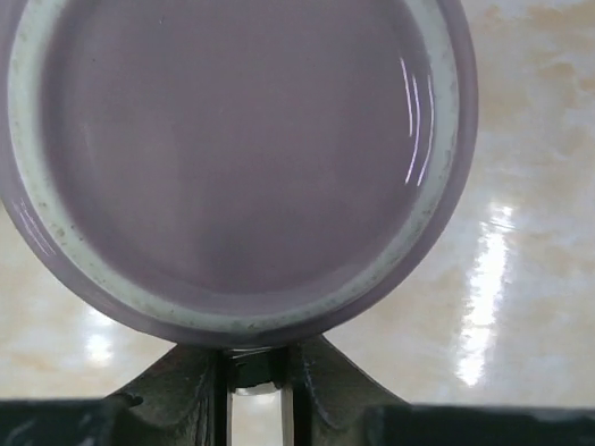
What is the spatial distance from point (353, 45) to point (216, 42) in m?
0.02

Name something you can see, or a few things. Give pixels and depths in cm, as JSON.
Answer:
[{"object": "lilac mug", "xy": [226, 143], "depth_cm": 8.7}]

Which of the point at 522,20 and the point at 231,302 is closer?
the point at 231,302

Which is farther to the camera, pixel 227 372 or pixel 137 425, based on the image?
pixel 227 372

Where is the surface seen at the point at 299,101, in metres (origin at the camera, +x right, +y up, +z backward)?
(0.000, 0.021, -0.088)

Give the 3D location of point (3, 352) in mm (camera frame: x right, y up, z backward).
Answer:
(-160, -70, -256)

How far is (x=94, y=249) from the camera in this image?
0.08m

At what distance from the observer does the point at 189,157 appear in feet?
0.28

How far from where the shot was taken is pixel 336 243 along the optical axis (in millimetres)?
90

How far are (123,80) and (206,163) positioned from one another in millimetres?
20

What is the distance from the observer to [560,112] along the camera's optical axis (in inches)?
8.16

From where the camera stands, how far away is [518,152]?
0.692 feet

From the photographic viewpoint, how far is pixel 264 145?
8.8 centimetres

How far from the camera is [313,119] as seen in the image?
0.291 ft

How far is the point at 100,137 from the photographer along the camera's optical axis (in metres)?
0.08

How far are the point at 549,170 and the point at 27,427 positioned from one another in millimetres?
219

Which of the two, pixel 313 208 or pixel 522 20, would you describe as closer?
pixel 313 208

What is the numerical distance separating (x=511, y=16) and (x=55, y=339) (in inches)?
10.40
